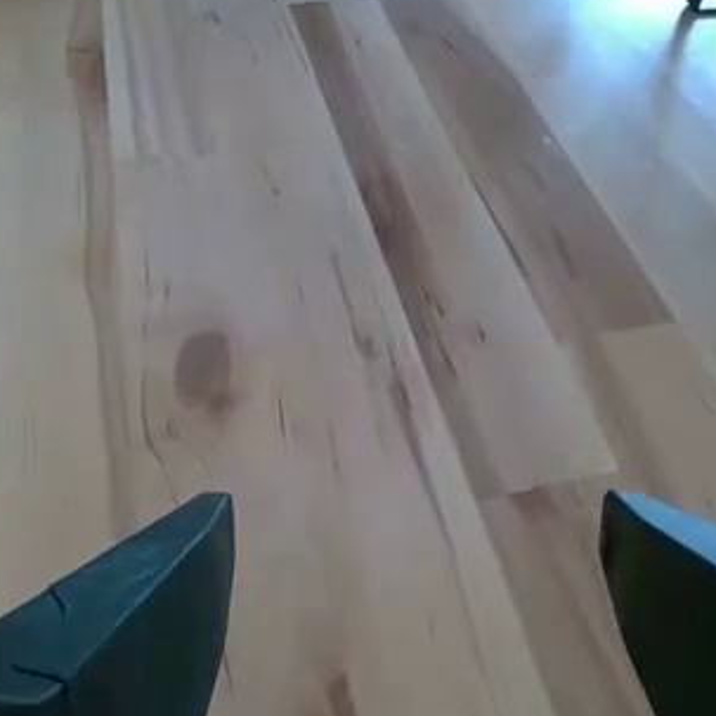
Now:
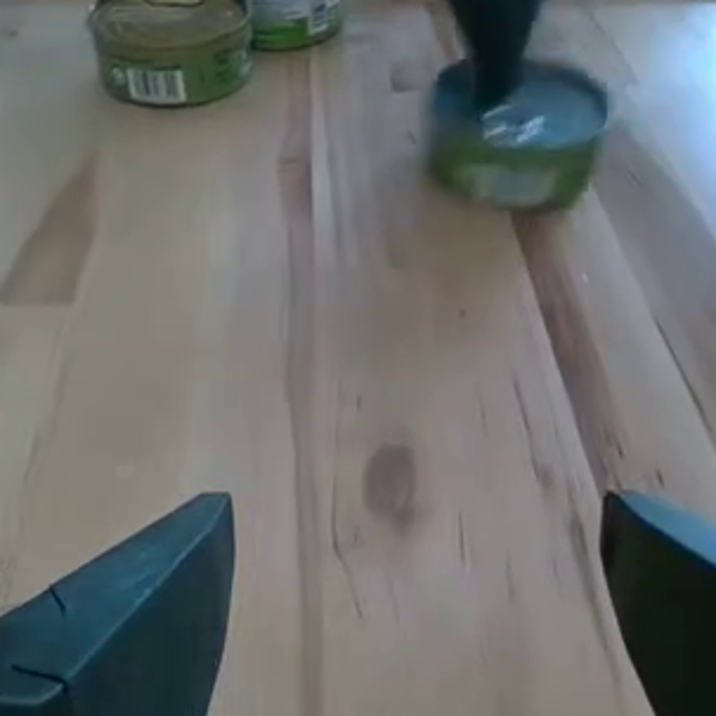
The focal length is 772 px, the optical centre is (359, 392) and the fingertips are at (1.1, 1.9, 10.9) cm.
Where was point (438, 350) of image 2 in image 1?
[251, 231]
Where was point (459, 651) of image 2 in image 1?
[285, 533]
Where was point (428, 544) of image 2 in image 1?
[247, 427]
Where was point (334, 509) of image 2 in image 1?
[143, 403]
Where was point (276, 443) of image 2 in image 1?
[76, 344]
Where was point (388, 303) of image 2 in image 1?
[197, 187]
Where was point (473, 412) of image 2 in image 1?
[290, 290]
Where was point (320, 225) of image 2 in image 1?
[116, 114]
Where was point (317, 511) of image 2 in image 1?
[126, 407]
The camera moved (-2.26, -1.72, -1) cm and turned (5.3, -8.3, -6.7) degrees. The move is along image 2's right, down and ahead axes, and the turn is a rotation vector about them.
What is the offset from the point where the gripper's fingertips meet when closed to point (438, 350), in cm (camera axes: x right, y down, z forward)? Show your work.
In image 1: (251, 231)
Lens distortion: small
With the camera's turn undone = (251, 231) rotated by (-5.3, 8.3, 6.7) degrees = (379, 301)
Disparity in x = 379 - 438 = -59 px
Pixels from centre = 379 - 359 = 20 px
Depth = (focal length · move right - pixels from centre · move ahead) / disparity = (772 · (-2.26) - 20 · (-1)) / (-59) = (-1744.72 - (-20)) / (-59) = -1724.72 / (-59) = 29.2 cm
Right of the camera = (x - centre x) · depth / focal length = (438 - 359) · 29.2 / 772 = 3.0 cm
Down from the camera = (y - centre y) · depth / focal length = (350 - 392) · 29.2 / 772 = -1.6 cm
From the fingertips = (right, down, depth) - fingertips = (3.0, -1.6, 29.2) - (1.1, 1.9, 10.9) = (1.9, -3.5, 18.3) cm
If I closed now, would that point be between the fingertips? no
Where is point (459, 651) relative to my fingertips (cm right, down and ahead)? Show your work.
In image 1: (285, 533)
Lens distortion: small
With the camera's turn undone = (285, 533) rotated by (-5.3, 8.3, 6.7) degrees = (376, 604)
Disparity in x = 376 - 459 = -83 px
Pixels from centre = 376 - 359 = 17 px
Depth = (focal length · move right - pixels from centre · move ahead) / disparity = (772 · (-2.26) - 17 · (-1)) / (-83) = (-1744.72 - (-17)) / (-83) = -1727.72 / (-83) = 20.8 cm
Right of the camera = (x - centre x) · depth / focal length = (459 - 359) · 20.8 / 772 = 2.7 cm
Down from the camera = (y - centre y) · depth / focal length = (651 - 392) · 20.8 / 772 = 7.0 cm
From the fingertips = (right, down, depth) - fingertips = (2.7, 7.0, 20.8) - (1.1, 1.9, 10.9) = (1.6, 5.1, 9.9) cm
If I closed now, would that point be between the fingertips? no
